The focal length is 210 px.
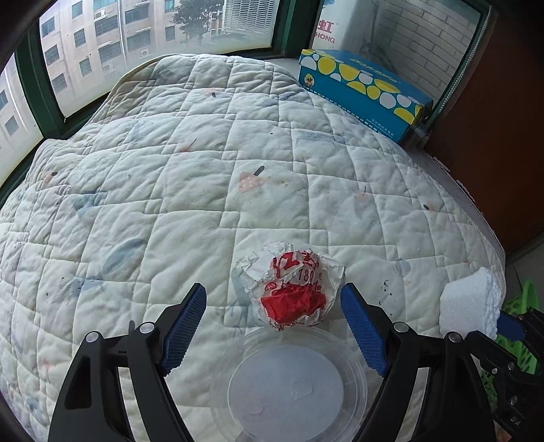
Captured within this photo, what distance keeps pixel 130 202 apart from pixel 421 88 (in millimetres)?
1124

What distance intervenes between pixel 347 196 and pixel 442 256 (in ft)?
0.46

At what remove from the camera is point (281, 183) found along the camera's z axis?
198 millimetres

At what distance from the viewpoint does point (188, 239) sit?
0.528 feet

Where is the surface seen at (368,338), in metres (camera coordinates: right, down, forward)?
(0.041, 0.046, 0.074)

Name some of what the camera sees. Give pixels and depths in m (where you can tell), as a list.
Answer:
- clear round plastic lid [289, 384]
- white quilted blanket [190, 190]: 0.183 m

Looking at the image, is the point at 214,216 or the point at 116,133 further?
the point at 116,133

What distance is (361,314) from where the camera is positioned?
0.08 meters

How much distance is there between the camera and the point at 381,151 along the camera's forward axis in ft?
0.82

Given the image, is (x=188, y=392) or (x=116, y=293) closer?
(x=188, y=392)

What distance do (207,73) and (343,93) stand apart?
0.23 m

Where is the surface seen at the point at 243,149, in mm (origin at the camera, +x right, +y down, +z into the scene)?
(-31, -89, 215)

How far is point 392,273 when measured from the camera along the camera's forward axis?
168 millimetres

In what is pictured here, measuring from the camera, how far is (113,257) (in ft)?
0.47

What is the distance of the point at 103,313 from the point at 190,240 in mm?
102

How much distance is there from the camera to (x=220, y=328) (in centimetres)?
13.3

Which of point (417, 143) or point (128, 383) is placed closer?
point (128, 383)

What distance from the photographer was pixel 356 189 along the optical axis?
20.8cm
